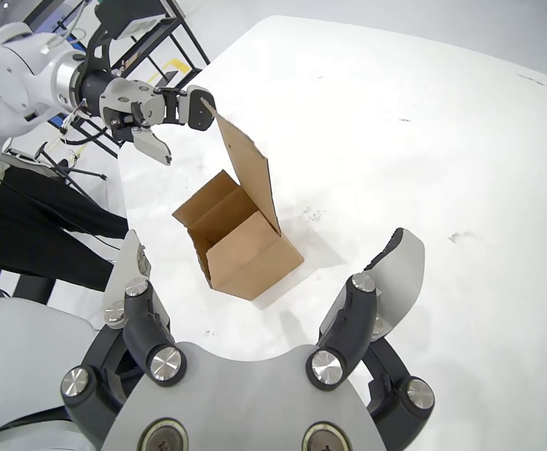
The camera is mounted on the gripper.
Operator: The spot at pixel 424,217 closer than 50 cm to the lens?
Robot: yes
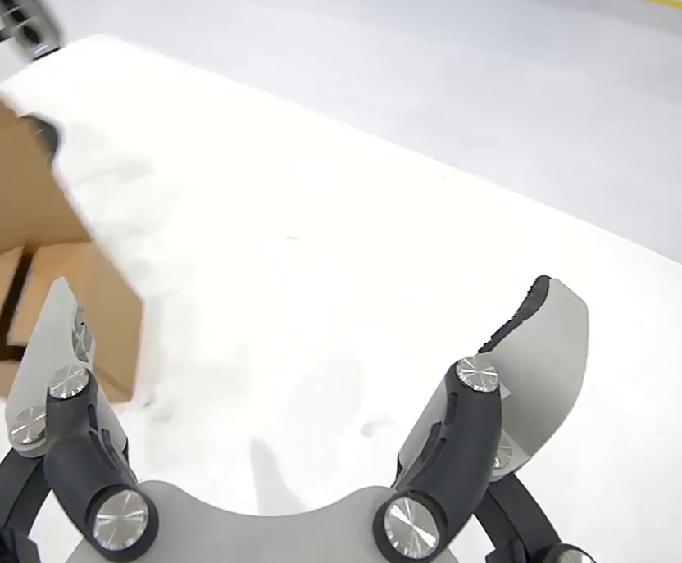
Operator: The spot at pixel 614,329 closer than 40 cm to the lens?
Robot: yes
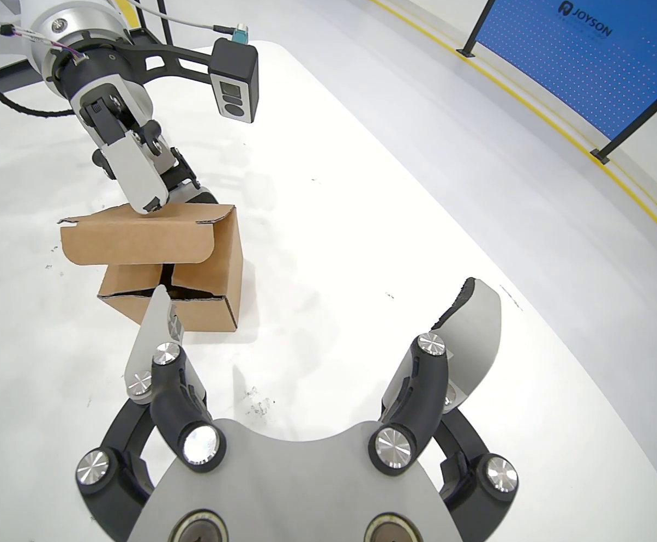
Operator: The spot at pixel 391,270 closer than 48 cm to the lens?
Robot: yes
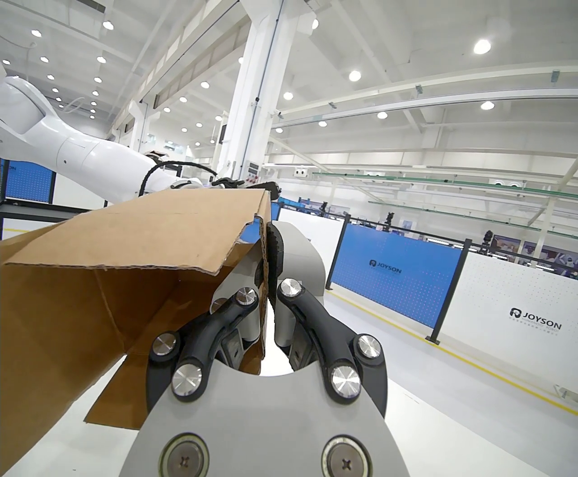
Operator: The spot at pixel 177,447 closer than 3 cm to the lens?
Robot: no
